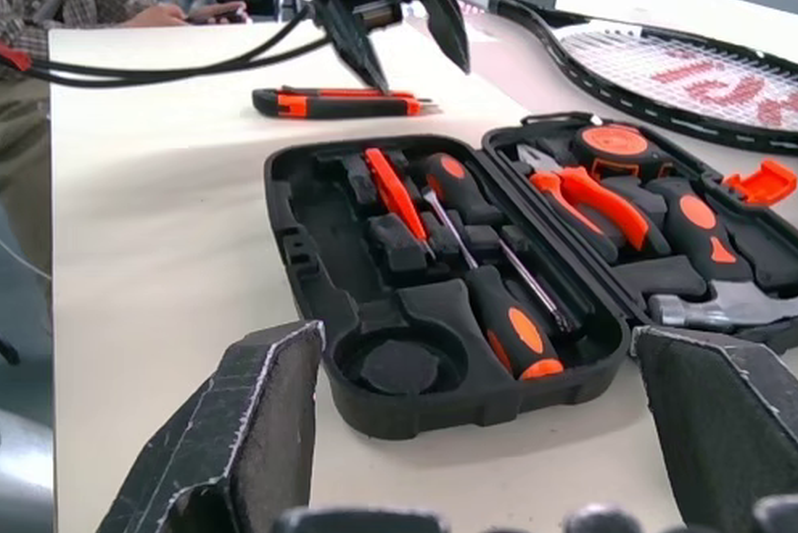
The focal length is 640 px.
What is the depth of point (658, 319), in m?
0.305
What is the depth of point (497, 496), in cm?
24.7
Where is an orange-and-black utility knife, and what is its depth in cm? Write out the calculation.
Pixel: (341, 102)
Endpoints: (253, 103), (436, 106)
Span in pixels = sqrt((436 - 253)^2 + (106 - 103)^2) = 183 px
Actual span: about 15.5 cm
Depth = focal length * actual span / span in pixels = 640 * 15.5 / 183 = 54.2 cm
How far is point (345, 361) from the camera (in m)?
0.277
